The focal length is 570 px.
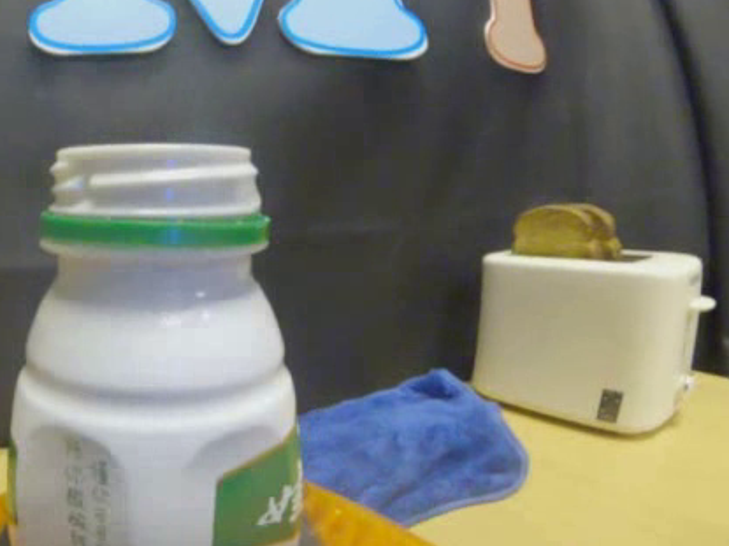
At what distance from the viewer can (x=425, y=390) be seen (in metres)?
0.492

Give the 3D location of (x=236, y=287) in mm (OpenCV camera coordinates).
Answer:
(-20, 3, 86)

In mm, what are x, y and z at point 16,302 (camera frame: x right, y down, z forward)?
(-259, 30, 359)

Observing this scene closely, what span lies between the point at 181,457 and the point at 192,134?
38.7 cm

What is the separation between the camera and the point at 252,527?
0.084 meters

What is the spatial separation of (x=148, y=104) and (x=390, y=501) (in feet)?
1.243

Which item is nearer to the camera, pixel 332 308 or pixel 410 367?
pixel 332 308

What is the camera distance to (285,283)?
1.558 ft

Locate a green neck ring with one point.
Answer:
(157, 234)

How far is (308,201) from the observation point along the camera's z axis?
473 millimetres

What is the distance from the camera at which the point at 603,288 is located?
1.515 ft

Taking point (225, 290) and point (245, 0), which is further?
point (245, 0)

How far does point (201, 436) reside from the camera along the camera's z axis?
0.246 ft

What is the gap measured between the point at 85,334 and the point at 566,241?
0.498 m

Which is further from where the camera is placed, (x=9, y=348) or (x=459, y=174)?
(x=459, y=174)

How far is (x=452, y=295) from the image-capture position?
591mm

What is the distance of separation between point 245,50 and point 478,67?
287 millimetres

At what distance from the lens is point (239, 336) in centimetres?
8.3
